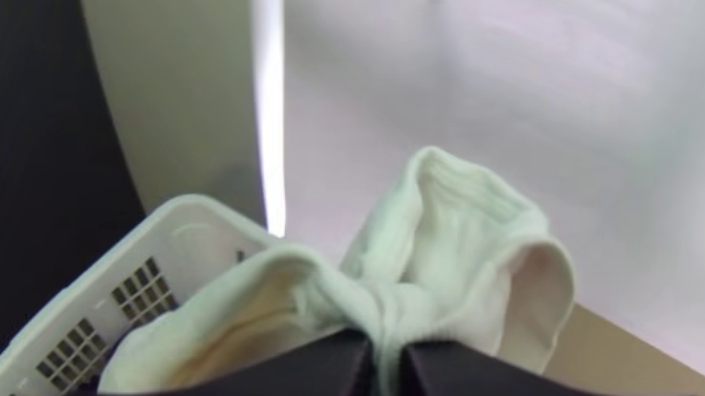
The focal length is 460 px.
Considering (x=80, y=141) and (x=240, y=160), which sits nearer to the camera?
(x=240, y=160)

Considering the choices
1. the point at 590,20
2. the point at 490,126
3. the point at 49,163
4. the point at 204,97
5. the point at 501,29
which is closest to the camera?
the point at 590,20

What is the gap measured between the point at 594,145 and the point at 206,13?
0.558 metres

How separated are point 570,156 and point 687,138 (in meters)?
0.131

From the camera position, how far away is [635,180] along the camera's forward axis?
41.2 centimetres

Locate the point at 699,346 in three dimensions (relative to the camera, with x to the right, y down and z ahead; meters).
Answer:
(0.458, 0.195, 0.455)

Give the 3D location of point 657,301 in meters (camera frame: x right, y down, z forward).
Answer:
(0.379, 0.127, 0.467)

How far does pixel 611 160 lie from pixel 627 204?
0.056 metres

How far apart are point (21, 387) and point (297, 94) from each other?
54.2 centimetres

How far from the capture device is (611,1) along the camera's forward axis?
33.2 centimetres

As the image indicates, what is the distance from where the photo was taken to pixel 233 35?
61.7cm

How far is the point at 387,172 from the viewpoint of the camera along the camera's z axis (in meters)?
0.618

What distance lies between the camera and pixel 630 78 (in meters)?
0.360

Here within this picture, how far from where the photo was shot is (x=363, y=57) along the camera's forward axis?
1.739 ft

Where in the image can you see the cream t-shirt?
(489, 203)

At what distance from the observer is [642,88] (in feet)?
1.174

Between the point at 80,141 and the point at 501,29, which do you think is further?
the point at 80,141

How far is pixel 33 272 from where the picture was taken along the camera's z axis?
96.7 centimetres
